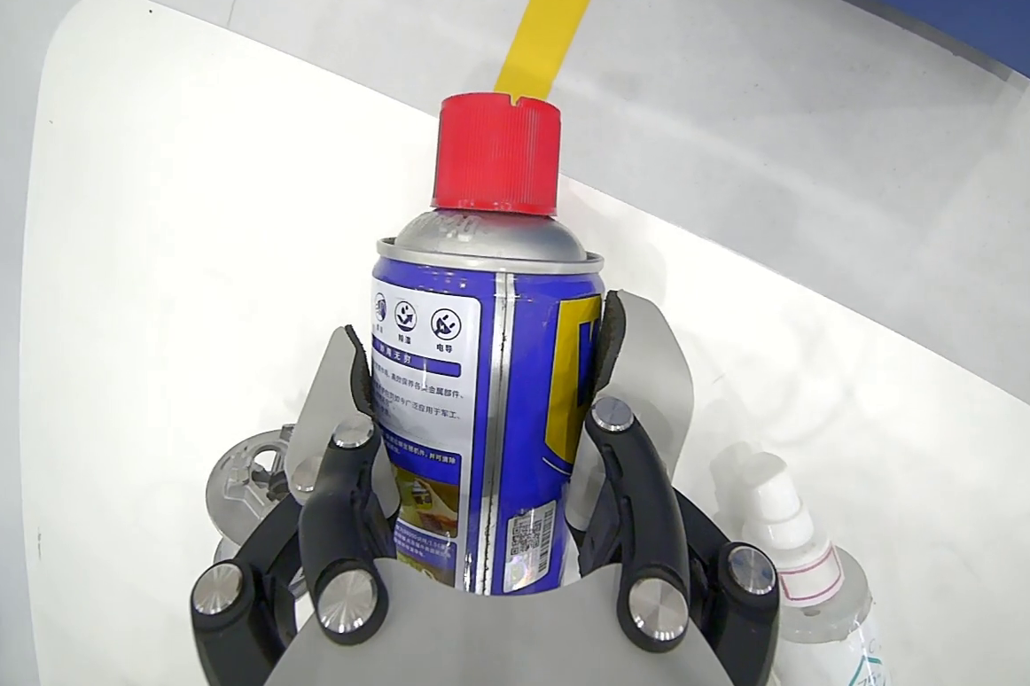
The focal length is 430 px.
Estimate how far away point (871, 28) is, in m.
0.665
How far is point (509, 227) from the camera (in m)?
0.097
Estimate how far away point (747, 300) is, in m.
0.135
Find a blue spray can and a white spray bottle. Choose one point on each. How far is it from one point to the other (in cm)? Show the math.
Blue spray can: pixel (499, 393), depth: about 9.5 cm
White spray bottle: pixel (836, 623), depth: about 11.4 cm
Difference in the image plane: about 12.2 cm
Depth difference = 11.4 - 9.5 = 1.9 cm
Total distance = sqrt(difference in the image plane^2 + depth difference^2) = sqrt(12.2^2 + 1.9^2) = 12.3 cm
